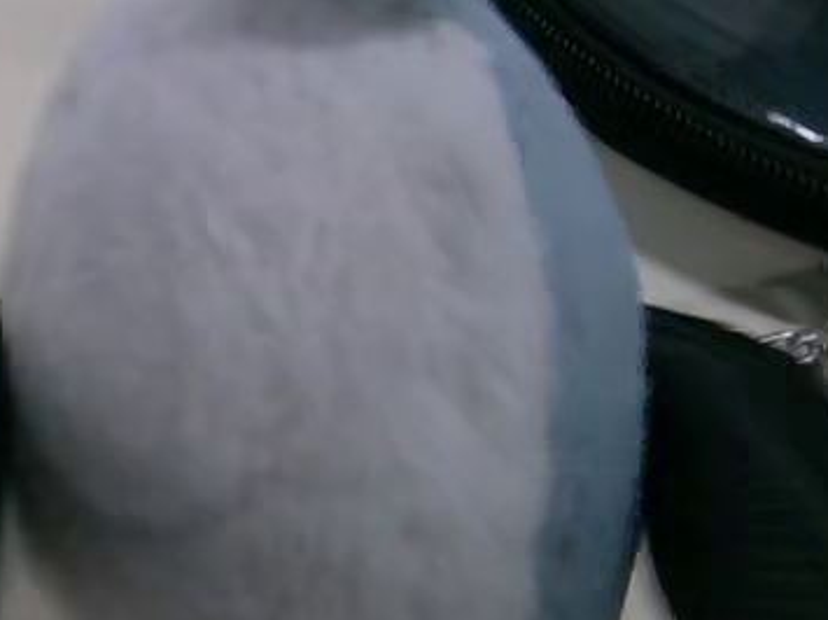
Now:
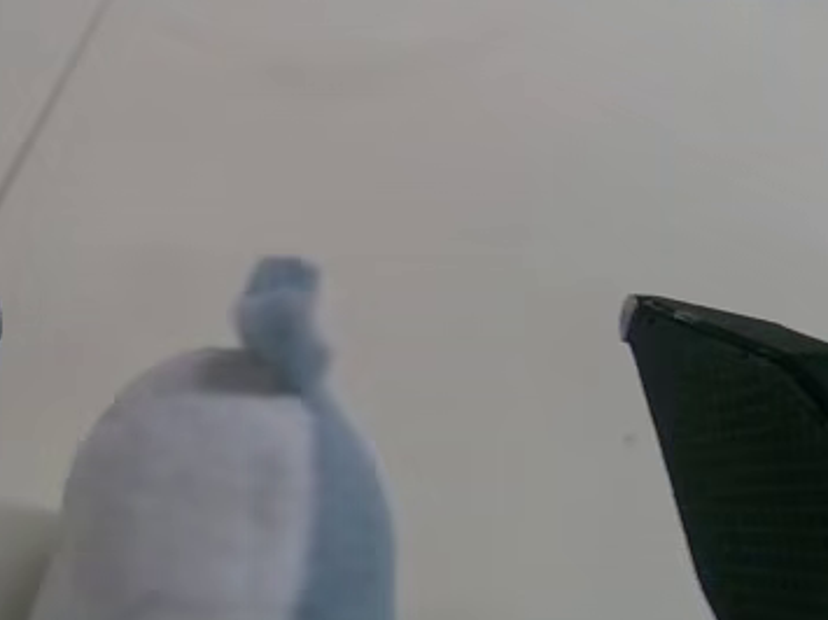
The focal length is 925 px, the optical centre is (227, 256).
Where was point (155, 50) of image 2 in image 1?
out of view
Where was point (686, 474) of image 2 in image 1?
on the gripper
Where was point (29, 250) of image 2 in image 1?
out of view
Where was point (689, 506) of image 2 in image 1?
on the gripper
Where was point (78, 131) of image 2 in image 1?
out of view
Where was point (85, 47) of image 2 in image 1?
out of view
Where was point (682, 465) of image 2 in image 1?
on the gripper
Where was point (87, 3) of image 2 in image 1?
out of view
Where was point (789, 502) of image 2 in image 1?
on the gripper
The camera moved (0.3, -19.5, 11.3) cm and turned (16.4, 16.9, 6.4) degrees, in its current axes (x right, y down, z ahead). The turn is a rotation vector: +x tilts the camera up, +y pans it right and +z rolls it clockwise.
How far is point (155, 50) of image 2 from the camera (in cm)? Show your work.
Match in image 1: out of view, so can't triangulate
Depth ≈ 35.5 cm
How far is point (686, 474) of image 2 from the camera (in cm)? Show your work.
Match in image 1: it moves with the camera, so can't triangulate
Depth ≈ 9.0 cm
